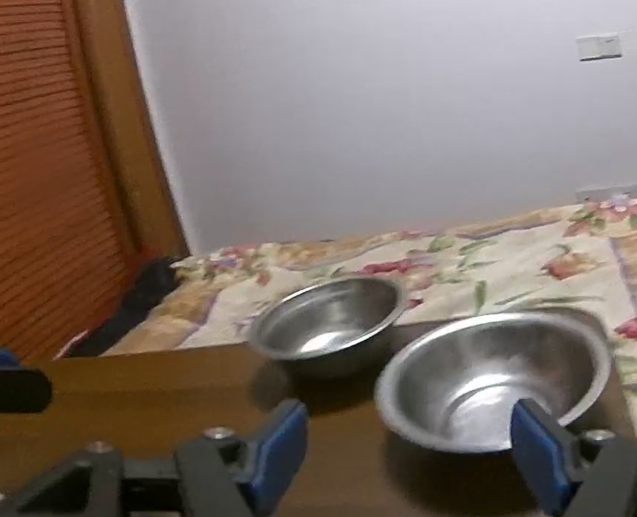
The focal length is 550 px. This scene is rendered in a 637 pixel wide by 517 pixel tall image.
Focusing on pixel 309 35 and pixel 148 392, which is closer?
pixel 148 392

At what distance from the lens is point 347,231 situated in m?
2.309

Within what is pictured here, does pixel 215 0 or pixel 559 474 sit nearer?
pixel 559 474

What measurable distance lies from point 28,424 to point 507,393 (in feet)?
1.413

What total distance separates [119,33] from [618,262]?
218.1 cm

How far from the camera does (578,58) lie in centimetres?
176.2

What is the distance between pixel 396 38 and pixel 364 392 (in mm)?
1863

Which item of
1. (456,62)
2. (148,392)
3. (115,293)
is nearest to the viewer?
(148,392)

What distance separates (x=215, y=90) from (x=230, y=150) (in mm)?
270

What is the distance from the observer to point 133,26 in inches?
89.90

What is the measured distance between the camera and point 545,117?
1884mm

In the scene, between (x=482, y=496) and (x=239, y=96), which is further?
(x=239, y=96)

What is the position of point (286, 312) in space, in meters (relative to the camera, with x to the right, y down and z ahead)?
(-0.027, 0.045, 0.453)

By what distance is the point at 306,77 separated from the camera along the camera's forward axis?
2.122 metres

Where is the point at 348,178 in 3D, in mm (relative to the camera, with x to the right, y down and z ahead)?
(119, -328, 2222)

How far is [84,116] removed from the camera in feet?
4.492

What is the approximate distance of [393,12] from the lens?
1925 mm

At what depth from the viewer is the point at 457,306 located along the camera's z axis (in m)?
1.026

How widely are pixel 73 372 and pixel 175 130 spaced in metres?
2.023

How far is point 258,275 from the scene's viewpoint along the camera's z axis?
1.458 m

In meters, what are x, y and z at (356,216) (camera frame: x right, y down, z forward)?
(0.158, -0.176, 2.272)

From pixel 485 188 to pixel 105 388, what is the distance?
1.830m

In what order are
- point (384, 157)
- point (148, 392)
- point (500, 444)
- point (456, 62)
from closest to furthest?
point (500, 444), point (148, 392), point (456, 62), point (384, 157)
